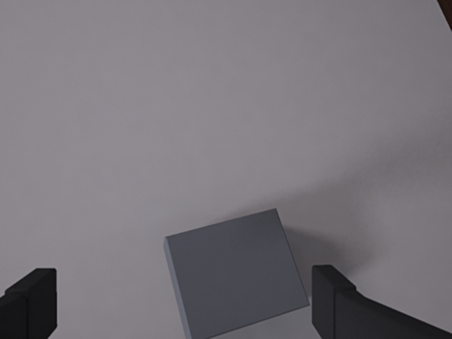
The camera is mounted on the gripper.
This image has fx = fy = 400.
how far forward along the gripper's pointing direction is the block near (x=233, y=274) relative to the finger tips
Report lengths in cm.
5.4 cm
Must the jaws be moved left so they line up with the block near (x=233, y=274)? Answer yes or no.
no
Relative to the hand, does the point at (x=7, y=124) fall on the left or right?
left
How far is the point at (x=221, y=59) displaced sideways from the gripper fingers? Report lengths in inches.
right: 0.8 in
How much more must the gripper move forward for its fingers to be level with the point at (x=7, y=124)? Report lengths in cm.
10.1 cm
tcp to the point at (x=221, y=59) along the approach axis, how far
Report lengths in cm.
13.8 cm
